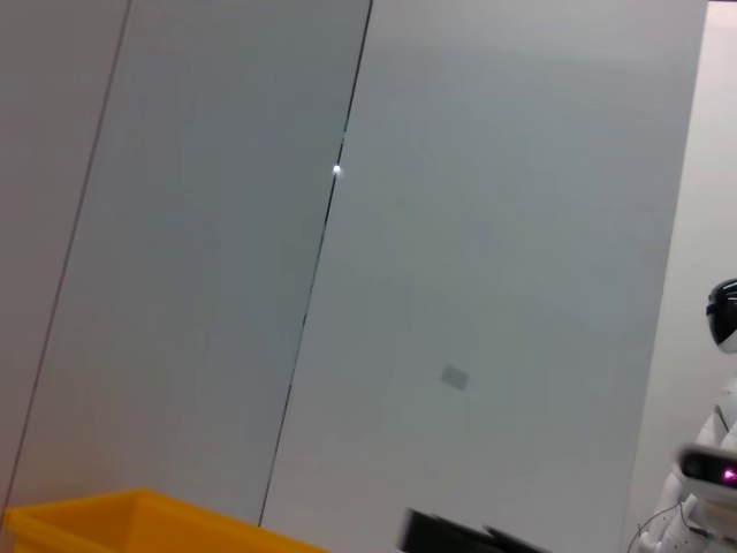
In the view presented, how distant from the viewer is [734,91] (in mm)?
2688

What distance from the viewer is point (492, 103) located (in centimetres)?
84.7

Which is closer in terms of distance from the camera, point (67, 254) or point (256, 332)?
point (67, 254)

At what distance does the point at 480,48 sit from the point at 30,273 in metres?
0.604

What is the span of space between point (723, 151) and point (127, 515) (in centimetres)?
268.6

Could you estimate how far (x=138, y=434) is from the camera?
60.5 centimetres

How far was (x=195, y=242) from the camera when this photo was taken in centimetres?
63.7

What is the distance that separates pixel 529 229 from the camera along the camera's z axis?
2.655 ft

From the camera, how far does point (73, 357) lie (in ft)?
1.709

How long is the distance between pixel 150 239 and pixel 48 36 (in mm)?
175

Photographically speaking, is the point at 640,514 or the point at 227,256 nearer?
the point at 227,256

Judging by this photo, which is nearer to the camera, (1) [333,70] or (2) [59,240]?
(2) [59,240]

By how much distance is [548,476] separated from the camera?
0.762 m

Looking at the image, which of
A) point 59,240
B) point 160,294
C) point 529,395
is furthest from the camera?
point 529,395

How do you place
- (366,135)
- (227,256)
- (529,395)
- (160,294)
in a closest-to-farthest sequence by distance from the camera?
(160,294), (227,256), (529,395), (366,135)

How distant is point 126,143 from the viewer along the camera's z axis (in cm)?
53.8

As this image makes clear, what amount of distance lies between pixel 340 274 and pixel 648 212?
360 millimetres

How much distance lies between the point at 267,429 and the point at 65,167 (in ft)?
1.447

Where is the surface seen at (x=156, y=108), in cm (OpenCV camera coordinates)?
(-16.3, -13.7, 56.4)

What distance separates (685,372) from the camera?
8.199 ft

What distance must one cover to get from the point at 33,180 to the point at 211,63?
0.716 feet

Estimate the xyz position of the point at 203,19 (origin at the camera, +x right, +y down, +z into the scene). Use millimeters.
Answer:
(-135, -223, 605)

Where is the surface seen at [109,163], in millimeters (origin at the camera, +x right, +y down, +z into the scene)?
(-187, -87, 526)
